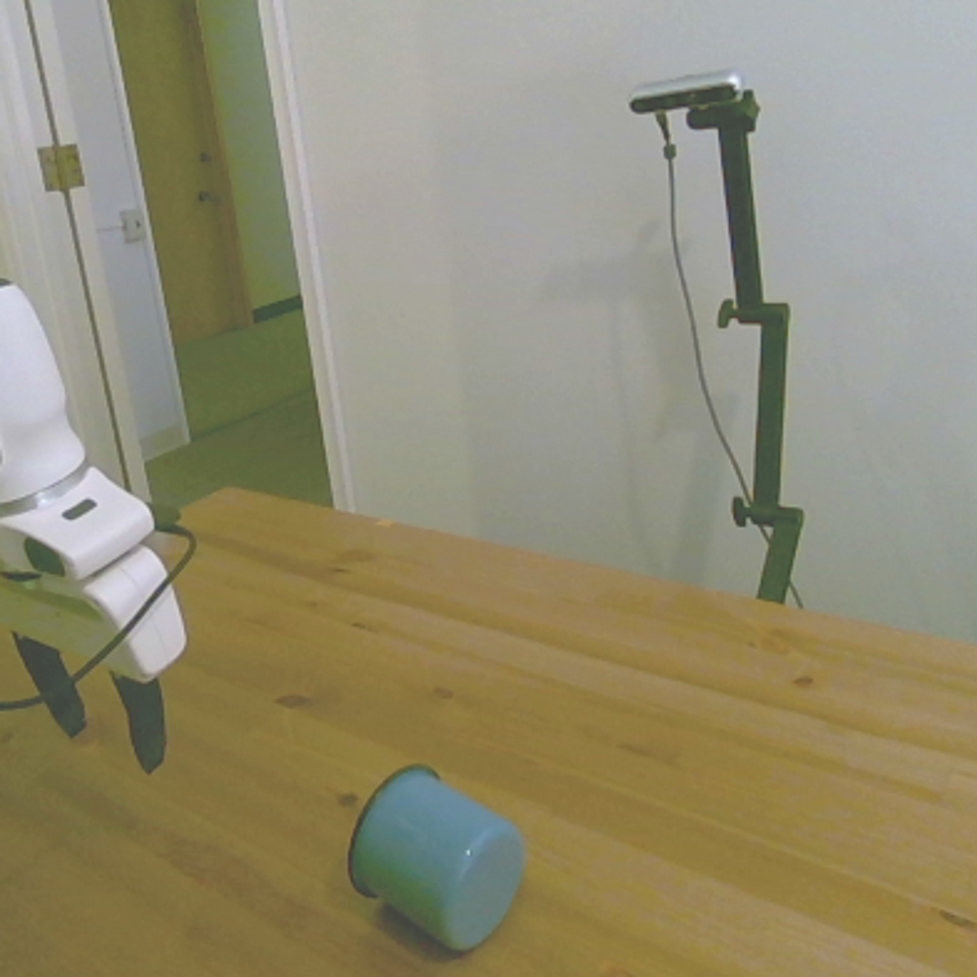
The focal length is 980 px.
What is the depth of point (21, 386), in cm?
57.8
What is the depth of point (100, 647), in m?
0.616
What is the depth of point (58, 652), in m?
0.707
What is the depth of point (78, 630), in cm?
62.6
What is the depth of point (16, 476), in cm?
58.6
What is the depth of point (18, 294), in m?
0.592
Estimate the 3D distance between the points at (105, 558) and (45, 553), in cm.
3.6
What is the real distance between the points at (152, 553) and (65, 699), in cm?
18.8
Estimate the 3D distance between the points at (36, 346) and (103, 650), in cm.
19.5
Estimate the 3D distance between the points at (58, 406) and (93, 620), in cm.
13.5
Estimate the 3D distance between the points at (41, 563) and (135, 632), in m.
0.070
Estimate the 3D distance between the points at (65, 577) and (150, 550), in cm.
5.2
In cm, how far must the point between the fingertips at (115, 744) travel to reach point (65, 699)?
5.0
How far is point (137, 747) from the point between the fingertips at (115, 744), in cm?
5.6
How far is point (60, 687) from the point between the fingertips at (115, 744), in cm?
5.7
